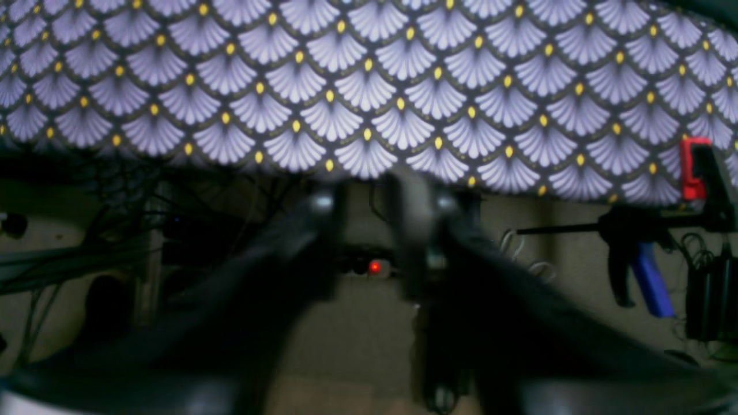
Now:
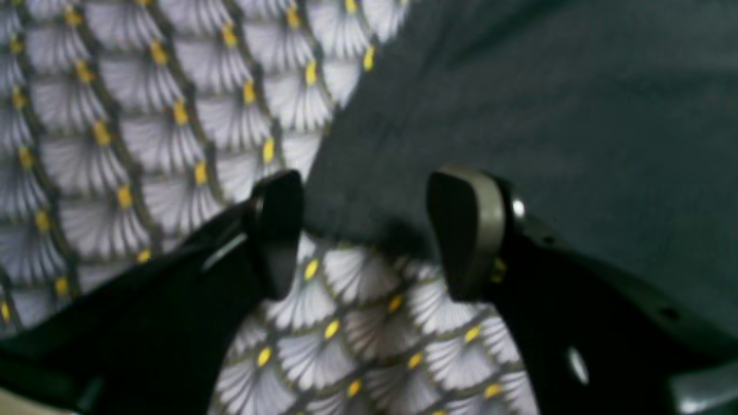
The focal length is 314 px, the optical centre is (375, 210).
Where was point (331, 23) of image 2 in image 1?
out of view
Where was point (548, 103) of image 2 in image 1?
out of view
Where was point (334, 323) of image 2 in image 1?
[160, 32]
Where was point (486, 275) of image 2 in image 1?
on the gripper
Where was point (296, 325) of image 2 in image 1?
[134, 41]
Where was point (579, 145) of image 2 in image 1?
out of view
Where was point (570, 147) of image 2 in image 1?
out of view
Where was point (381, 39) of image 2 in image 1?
out of view
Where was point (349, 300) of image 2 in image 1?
[166, 14]
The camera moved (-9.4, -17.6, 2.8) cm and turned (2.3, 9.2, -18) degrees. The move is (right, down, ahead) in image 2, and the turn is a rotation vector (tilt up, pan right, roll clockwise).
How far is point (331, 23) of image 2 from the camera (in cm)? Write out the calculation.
Match in image 1: out of view, so can't triangulate
Estimated depth ≈ 13.9 cm
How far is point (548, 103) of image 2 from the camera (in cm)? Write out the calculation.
Match in image 1: out of view, so can't triangulate
Estimated depth ≈ 15.4 cm
